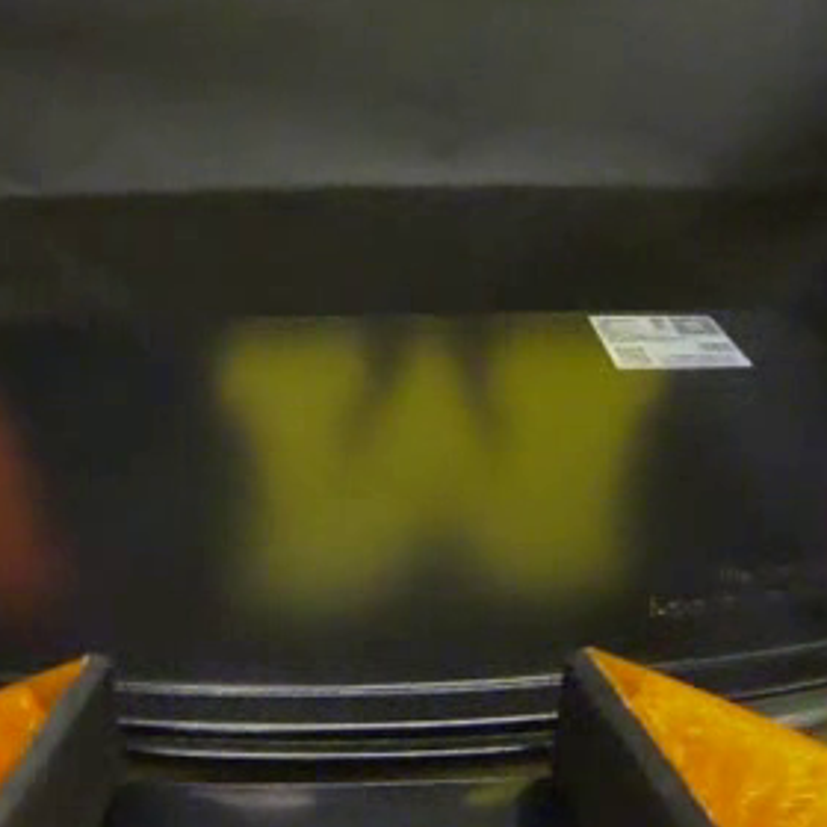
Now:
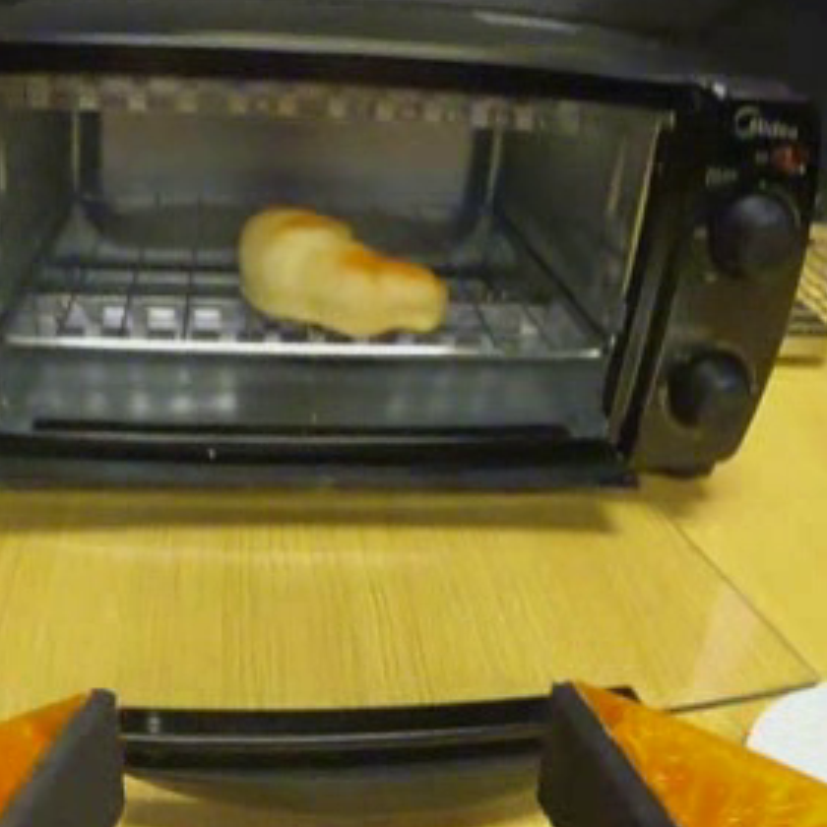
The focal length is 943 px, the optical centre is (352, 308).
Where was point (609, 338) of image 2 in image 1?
out of view
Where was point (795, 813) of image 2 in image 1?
on the gripper
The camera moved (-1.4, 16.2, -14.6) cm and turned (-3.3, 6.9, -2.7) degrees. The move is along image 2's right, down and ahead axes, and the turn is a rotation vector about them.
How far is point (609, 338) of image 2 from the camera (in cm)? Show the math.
Same point in image 1: out of view, so can't triangulate
Estimated depth: about 34.6 cm
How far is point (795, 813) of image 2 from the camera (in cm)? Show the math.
Same point in image 1: it moves with the camera, so can't triangulate
Estimated depth: about 9.5 cm
